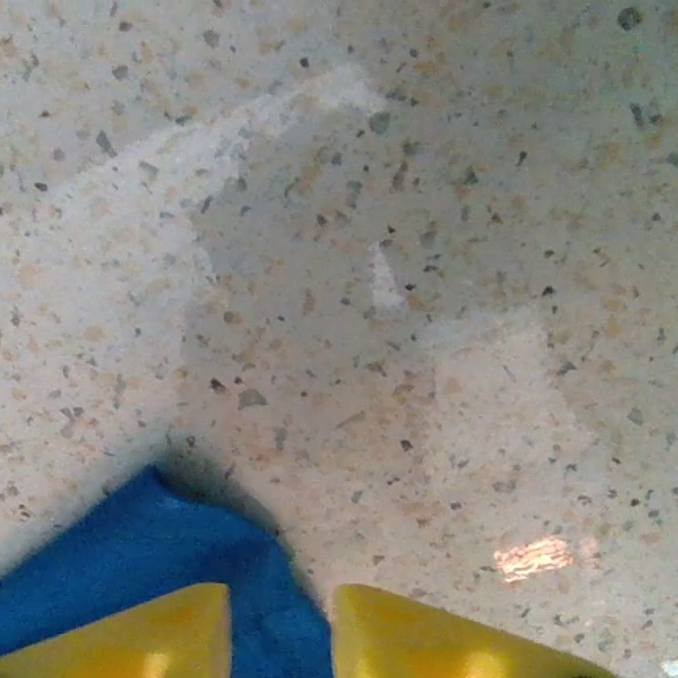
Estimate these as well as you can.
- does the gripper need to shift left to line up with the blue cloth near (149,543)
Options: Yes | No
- Yes
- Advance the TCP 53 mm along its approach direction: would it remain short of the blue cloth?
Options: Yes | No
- No
